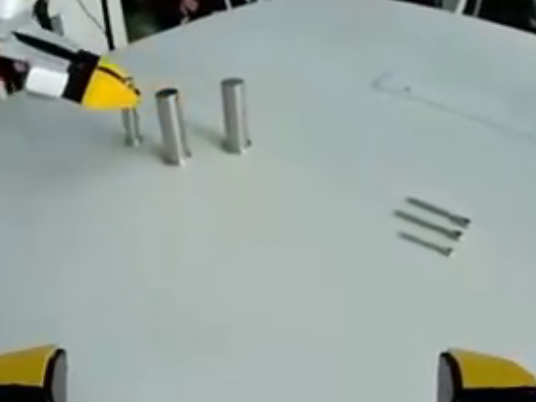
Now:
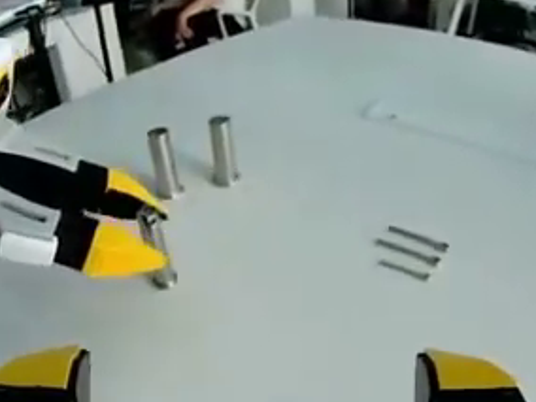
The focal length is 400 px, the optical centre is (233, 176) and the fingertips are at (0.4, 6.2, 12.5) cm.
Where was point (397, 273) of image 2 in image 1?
[418, 247]
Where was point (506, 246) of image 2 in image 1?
[526, 225]
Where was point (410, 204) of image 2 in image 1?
[429, 178]
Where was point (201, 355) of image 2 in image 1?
[206, 331]
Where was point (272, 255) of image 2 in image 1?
[286, 225]
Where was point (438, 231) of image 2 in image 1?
[459, 205]
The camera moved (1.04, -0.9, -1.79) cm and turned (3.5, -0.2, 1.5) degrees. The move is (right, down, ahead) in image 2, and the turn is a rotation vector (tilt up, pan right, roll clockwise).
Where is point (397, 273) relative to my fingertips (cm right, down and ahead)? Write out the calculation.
Match in image 1: (418, 247)
Lens distortion: too large to triangulate
Depth ≈ 26.0 cm
Right of the camera ≈ 11.6 cm
Down from the camera ≈ 6.9 cm
From the fingertips = (right, down, depth) - fingertips = (11.6, 6.9, 26.0) - (0.4, 6.2, 12.5) = (11.2, 0.7, 13.5) cm
Would closing now pinch that exact spot? no
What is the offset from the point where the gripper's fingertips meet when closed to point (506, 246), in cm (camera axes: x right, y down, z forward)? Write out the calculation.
Match in image 1: (526, 225)
Lens distortion: too large to triangulate
Depth ≈ 26.4 cm
Right of the camera ≈ 22.0 cm
Down from the camera ≈ 5.6 cm
From the fingertips = (right, down, depth) - fingertips = (22.0, 5.6, 26.4) - (0.4, 6.2, 12.5) = (21.6, -0.6, 13.9) cm
Would closing now pinch that exact spot? no
